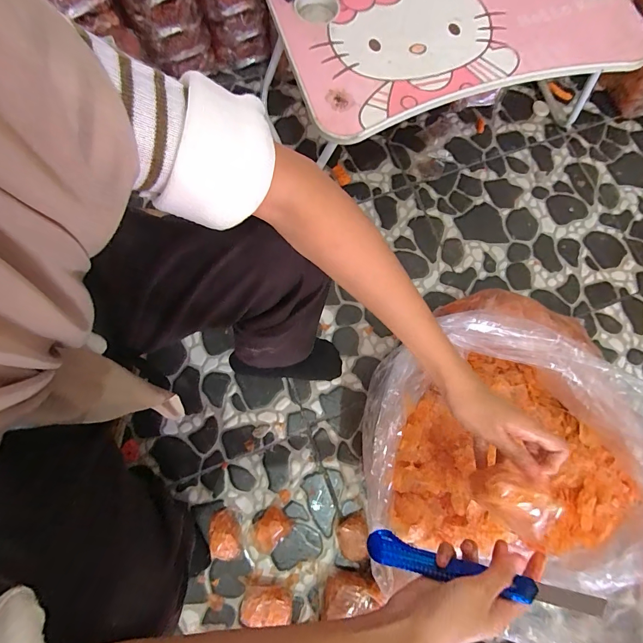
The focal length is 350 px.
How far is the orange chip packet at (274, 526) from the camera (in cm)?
61.3
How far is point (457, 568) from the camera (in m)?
0.307
